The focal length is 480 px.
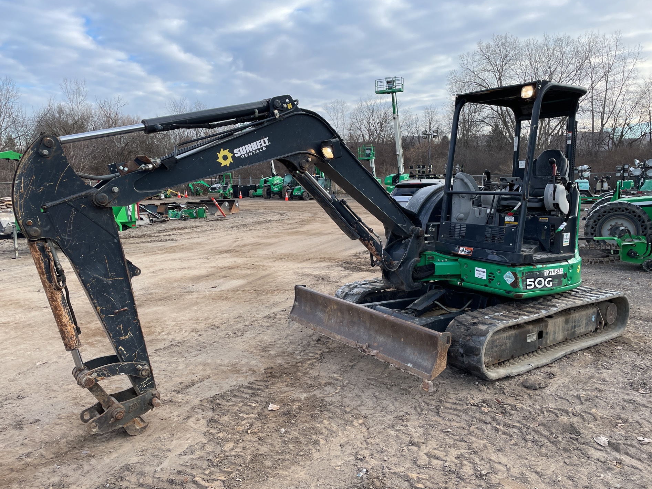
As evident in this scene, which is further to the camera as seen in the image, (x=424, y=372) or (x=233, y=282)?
(x=233, y=282)

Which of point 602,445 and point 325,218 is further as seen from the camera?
point 325,218

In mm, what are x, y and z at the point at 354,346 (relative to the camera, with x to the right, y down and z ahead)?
(305, 1076, 5029)

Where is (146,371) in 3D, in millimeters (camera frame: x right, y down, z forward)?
(-1365, 966, 3620)

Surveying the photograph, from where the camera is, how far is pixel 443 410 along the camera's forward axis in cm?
430

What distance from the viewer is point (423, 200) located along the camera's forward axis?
6.07 m

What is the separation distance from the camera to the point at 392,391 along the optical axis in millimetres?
4665

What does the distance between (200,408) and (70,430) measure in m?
1.05

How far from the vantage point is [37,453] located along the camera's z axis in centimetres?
365

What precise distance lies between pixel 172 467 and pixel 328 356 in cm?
243

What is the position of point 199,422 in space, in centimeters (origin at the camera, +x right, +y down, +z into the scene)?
(-108, 152, 407)

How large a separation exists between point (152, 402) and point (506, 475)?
267 cm

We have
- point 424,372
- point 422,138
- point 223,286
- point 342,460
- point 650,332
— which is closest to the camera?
point 342,460

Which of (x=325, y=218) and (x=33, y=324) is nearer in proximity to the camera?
(x=33, y=324)

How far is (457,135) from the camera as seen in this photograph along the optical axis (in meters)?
5.82

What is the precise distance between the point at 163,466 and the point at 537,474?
266 cm

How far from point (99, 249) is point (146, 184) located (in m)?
0.61

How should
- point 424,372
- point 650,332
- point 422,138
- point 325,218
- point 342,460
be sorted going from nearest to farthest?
point 342,460 < point 424,372 < point 650,332 < point 325,218 < point 422,138

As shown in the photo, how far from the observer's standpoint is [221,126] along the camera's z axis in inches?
165

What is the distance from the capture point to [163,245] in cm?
1435

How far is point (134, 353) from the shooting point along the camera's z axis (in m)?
3.57

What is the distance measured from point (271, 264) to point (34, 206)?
26.6 ft

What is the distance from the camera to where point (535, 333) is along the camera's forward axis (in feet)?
17.1
